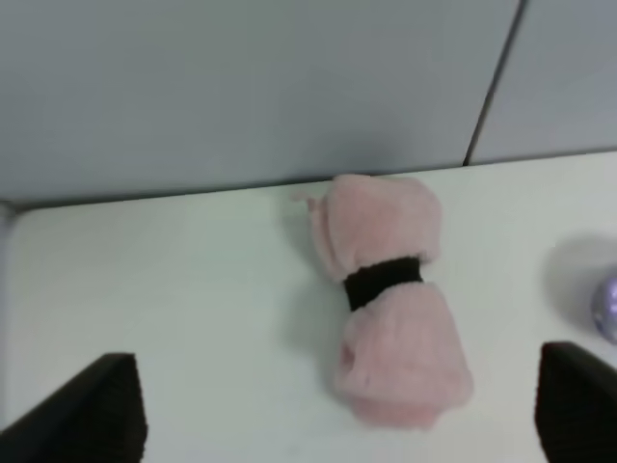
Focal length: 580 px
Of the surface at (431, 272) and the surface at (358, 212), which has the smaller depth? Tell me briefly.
The surface at (358, 212) is in front.
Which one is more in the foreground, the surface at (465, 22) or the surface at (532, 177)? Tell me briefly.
The surface at (465, 22) is nearer.
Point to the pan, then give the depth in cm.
No pan in view, so I can't say.
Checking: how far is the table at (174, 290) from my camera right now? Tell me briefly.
Roughly 46.4 cm.
